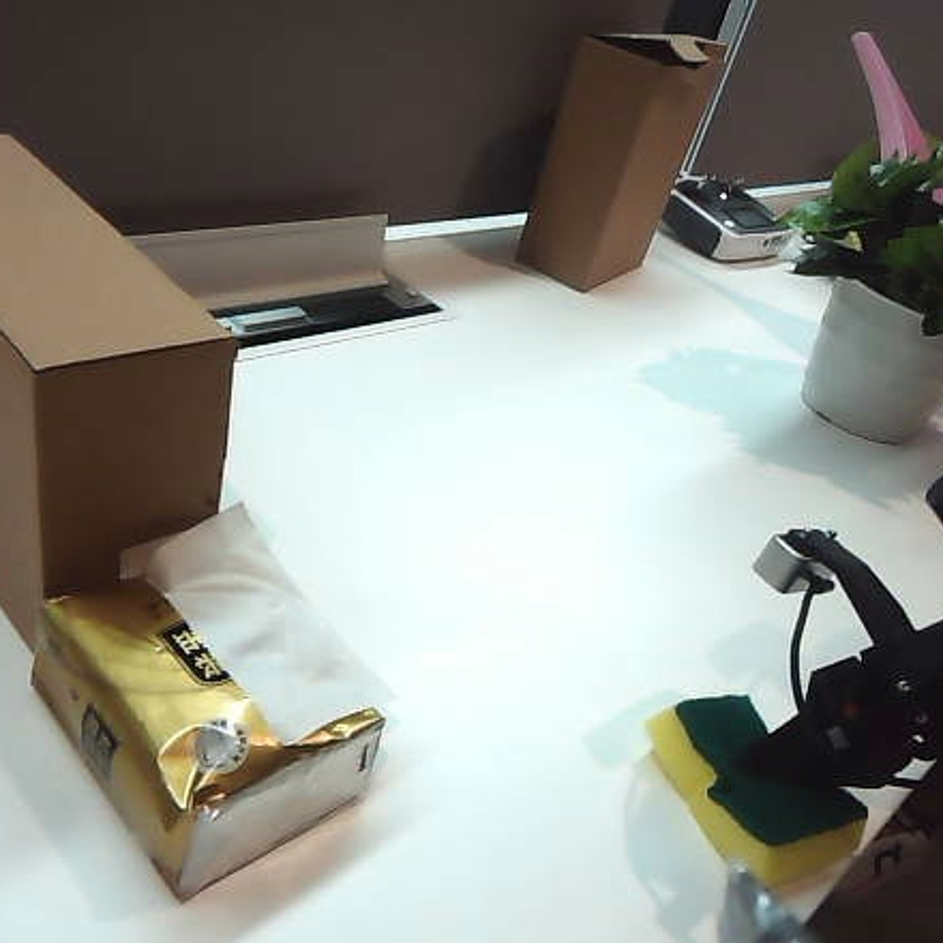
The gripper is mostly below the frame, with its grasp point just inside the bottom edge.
- Current distance from fingertips to the brown cardboard box located at (48,384)? Use centimeters. Digits only.
= 33.2
- Current distance from fingertips to the tissue pack located at (187,755)? Use centimeters. Digits only.
= 31.6
- Current distance from fingertips to the sponge? Use centimeters. Digits only.
= 43.3
